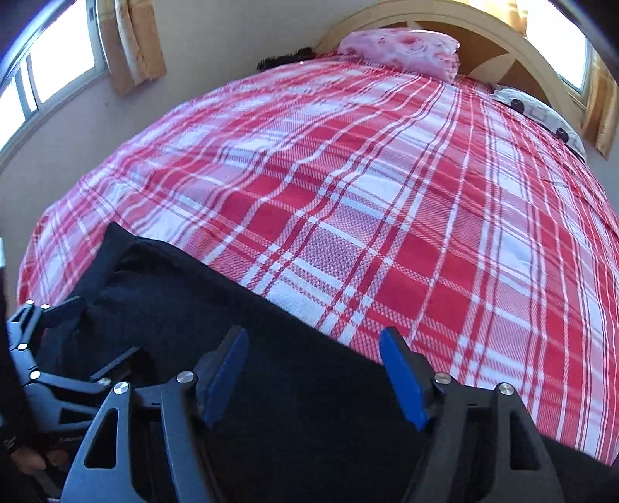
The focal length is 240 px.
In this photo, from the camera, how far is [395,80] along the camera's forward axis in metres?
0.549

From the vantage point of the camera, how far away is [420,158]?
258 millimetres

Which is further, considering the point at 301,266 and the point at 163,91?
the point at 163,91

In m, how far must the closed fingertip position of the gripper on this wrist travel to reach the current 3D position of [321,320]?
0.030

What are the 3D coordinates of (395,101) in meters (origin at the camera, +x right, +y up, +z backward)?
(0.190, 0.372, -0.416)

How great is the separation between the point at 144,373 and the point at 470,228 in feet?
1.022

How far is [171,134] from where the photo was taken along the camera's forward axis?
360 millimetres

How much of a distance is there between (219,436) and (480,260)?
246 mm

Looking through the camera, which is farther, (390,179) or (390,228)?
(390,179)

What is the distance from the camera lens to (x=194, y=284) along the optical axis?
0.170 m

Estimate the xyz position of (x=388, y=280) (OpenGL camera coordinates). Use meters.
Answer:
(0.057, -0.011, -0.171)

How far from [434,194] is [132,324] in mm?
314

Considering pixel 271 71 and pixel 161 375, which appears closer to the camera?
pixel 161 375

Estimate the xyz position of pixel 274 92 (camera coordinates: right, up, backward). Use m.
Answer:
(-0.088, 0.413, -0.450)

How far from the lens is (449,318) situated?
0.149 m

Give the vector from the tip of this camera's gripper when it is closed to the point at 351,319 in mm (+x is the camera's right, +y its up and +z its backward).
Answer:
(26, 0, -28)

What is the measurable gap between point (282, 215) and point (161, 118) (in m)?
0.619

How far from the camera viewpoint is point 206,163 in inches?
10.76

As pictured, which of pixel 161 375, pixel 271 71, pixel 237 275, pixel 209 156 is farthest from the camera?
pixel 271 71

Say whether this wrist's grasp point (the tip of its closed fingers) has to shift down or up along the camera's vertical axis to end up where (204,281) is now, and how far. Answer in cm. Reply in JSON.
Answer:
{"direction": "up", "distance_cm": 2.5}

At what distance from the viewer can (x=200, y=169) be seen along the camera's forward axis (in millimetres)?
265

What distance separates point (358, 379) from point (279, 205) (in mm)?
162

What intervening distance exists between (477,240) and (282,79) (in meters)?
0.695

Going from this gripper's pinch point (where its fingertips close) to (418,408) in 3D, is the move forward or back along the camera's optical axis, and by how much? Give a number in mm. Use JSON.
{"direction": "back", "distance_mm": 70}

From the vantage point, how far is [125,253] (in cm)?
17.9

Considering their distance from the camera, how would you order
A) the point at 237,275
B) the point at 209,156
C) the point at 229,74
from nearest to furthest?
the point at 237,275 → the point at 209,156 → the point at 229,74

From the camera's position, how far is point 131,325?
0.487ft
